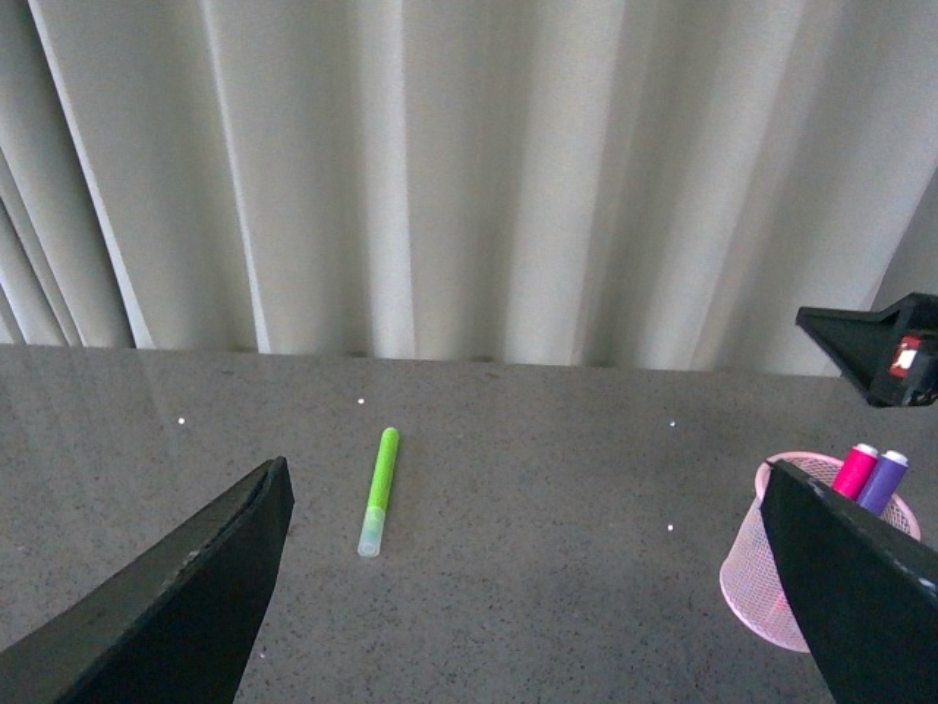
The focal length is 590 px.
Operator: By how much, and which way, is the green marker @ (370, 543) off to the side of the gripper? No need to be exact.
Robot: 8 centimetres to the left
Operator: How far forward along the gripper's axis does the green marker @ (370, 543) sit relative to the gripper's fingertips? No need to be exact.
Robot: 23 centimetres
